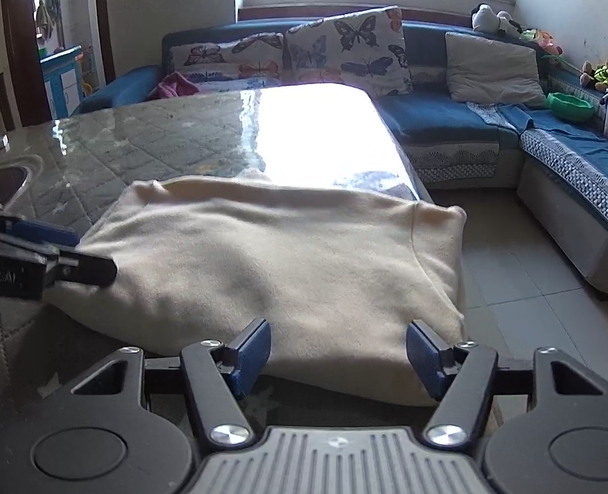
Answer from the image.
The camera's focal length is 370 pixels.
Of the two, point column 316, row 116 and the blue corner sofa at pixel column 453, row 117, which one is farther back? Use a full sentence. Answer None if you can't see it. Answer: Comparing the blue corner sofa at pixel column 453, row 117 and point column 316, row 116, the more distant object is the blue corner sofa at pixel column 453, row 117.
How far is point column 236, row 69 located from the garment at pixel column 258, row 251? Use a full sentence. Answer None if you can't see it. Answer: The Euclidean distance from point column 236, row 69 to the garment at pixel column 258, row 251 measures 1719 mm.
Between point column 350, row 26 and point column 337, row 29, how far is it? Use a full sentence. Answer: Point column 337, row 29 and point column 350, row 26 sit about 70 mm from each other.
